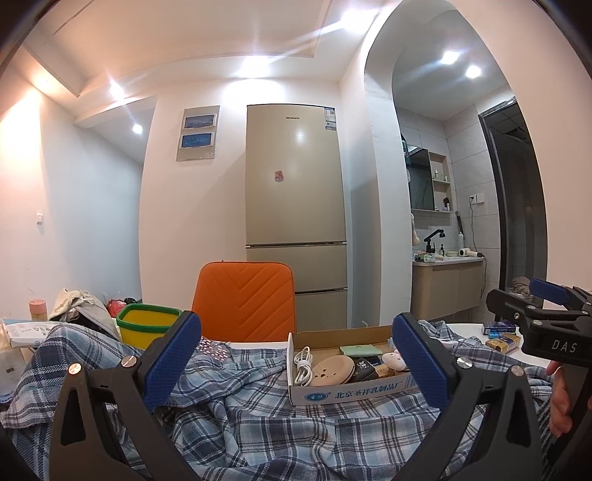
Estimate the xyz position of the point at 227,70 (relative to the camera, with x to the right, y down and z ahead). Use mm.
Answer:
(-583, -1530, 1463)

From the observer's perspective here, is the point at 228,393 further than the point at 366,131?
No

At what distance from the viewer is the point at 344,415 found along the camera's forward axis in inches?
9.42

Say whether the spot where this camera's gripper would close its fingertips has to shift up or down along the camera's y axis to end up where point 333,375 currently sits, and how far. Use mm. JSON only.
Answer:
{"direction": "down", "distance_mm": 151}

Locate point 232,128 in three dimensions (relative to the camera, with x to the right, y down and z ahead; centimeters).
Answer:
(-49.6, -94.7, 159.1)

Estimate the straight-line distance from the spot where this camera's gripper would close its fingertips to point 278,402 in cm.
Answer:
24.4

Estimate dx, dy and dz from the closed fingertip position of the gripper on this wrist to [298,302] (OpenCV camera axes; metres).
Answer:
(0.019, 0.247, 1.011)

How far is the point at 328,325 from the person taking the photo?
1166 millimetres

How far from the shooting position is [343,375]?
0.919ft

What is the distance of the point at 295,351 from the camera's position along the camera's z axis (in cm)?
43.6

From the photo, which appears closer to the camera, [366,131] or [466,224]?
[366,131]

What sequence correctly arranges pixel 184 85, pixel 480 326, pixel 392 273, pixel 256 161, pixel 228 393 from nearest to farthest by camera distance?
pixel 228 393
pixel 480 326
pixel 256 161
pixel 392 273
pixel 184 85

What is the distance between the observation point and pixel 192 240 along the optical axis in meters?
1.564

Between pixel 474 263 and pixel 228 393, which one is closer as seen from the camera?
pixel 228 393

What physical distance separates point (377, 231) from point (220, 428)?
1.314m

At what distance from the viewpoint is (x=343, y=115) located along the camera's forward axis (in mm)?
1712

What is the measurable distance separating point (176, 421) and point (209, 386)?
83 mm

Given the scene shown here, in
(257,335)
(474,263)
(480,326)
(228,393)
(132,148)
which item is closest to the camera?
(228,393)

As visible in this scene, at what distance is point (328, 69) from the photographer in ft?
4.961

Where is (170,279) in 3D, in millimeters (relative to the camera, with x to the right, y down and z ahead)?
(-950, 251, 1542)

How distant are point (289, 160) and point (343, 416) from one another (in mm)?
1137

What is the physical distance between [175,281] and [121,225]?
209.3cm

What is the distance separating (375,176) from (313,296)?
0.825m

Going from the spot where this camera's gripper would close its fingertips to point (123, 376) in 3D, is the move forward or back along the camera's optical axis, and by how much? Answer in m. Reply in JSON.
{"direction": "back", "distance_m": 0.078}

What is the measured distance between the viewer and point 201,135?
61.13 inches

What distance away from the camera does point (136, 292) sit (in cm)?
290.3

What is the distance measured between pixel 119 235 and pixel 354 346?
11.480ft
